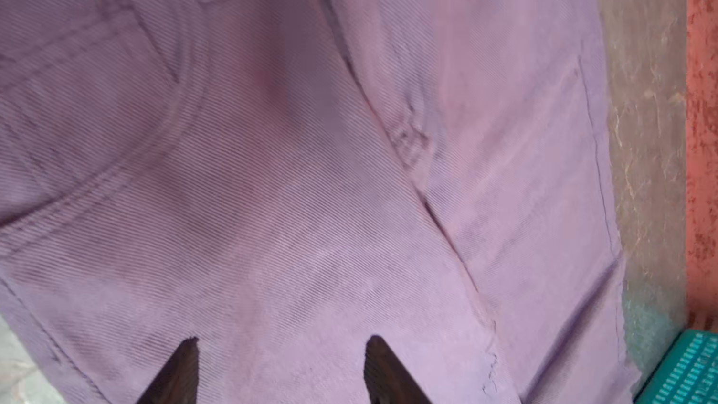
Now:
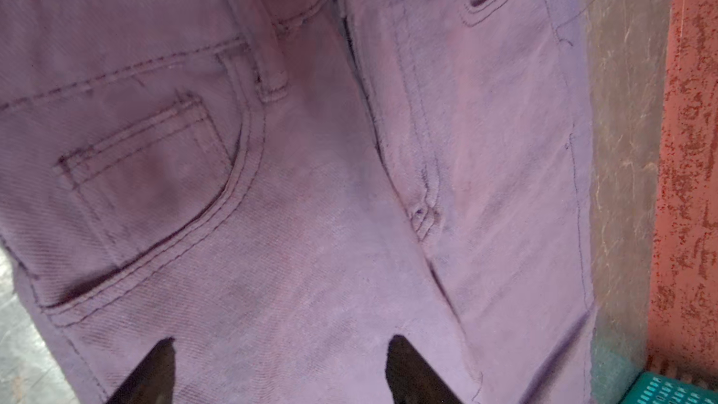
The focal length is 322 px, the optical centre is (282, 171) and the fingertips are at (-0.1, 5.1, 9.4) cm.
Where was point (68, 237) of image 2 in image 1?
out of view
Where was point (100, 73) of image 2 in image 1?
out of view
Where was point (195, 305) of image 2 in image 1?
[149, 243]
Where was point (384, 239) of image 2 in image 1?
[364, 166]
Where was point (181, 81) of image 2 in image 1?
out of view
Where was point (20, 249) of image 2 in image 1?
out of view
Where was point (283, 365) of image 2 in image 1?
[263, 314]
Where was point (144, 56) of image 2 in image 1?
out of view
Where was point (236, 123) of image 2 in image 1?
[173, 31]
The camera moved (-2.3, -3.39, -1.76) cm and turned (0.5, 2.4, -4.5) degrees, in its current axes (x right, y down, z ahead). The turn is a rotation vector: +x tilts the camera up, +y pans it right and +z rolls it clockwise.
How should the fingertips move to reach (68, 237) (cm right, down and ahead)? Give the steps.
Same point in image 1: out of view, so can't triangulate
Depth: about 12.4 cm
Right of the camera: about -8.3 cm
Down from the camera: about 2.4 cm
Offset = (right, down, depth) - fingertips = (-8.3, 2.4, 12.4) - (-0.1, 5.1, 9.4) = (-8.2, -2.7, 3.0) cm
Would closing now pinch that exact spot? no
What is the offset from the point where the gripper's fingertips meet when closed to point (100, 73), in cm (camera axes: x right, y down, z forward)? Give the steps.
Same point in image 1: out of view, so can't triangulate
Depth: about 11.5 cm
Right of the camera: about -6.5 cm
Down from the camera: about -3.3 cm
Offset = (right, down, depth) - fingertips = (-6.5, -3.3, 11.5) - (-0.1, 5.1, 9.4) = (-6.4, -8.4, 2.1) cm
Would closing now pinch that exact spot? no
